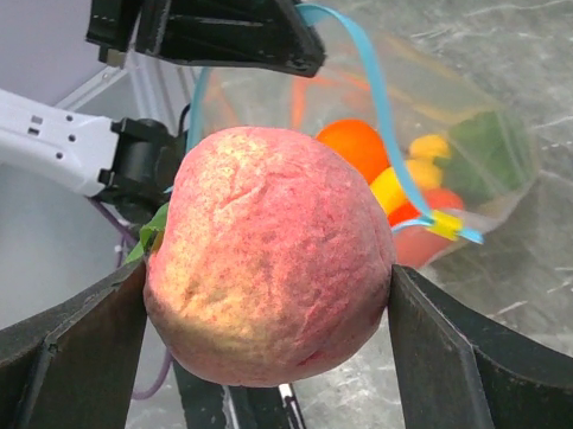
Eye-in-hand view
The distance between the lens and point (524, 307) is 41.1cm.
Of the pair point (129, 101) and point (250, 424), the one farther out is point (129, 101).
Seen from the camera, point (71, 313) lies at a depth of 10.3cm.
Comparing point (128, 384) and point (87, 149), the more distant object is point (87, 149).
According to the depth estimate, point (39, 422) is 8.3cm from the camera.
